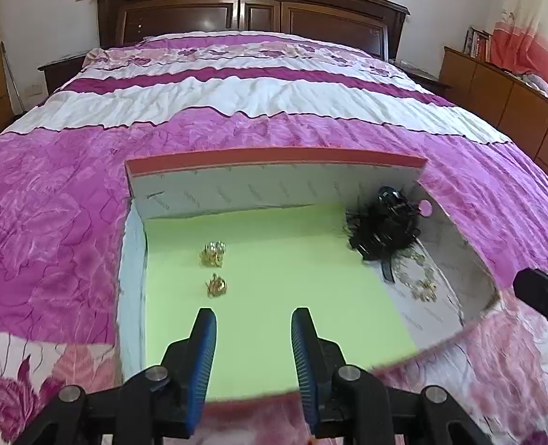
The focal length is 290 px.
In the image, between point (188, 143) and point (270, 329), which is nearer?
point (270, 329)

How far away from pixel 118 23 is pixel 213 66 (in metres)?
1.130

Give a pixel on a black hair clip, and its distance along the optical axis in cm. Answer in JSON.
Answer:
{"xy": [383, 229], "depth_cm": 25.5}

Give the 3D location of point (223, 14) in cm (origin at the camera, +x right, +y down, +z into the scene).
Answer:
(-27.4, -127.3, 141.8)

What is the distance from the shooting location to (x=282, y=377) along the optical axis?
173 mm

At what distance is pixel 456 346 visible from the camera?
19.7cm

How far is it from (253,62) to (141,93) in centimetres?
48.5

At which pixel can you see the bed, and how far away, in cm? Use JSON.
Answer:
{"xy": [27, 229], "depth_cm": 21.7}

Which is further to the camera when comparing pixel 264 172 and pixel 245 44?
pixel 245 44

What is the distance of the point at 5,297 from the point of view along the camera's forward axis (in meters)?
0.169

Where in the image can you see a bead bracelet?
(417,279)

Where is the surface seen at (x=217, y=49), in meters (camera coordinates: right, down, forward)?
(-0.232, -0.770, 1.110)

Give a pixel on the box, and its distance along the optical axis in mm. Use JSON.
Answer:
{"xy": [274, 164], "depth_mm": 230}

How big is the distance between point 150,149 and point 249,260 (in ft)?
0.693

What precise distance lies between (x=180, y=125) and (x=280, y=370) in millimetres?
363

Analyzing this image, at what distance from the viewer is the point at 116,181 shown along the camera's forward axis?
0.936ft

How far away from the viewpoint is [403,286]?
23.9 centimetres

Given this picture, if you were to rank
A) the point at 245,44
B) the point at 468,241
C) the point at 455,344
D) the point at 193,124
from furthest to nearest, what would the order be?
the point at 245,44 > the point at 193,124 > the point at 468,241 > the point at 455,344

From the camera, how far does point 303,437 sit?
0.141 m

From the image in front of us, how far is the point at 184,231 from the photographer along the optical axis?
0.245 meters

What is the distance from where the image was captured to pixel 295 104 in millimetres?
571
